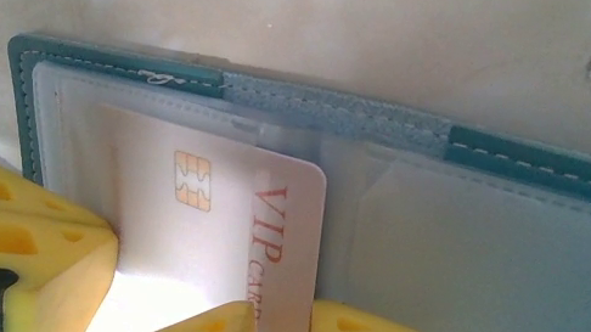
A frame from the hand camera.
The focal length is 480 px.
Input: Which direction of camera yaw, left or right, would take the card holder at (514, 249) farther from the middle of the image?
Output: Left.
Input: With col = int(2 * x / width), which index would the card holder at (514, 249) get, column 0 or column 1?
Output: Column 1.
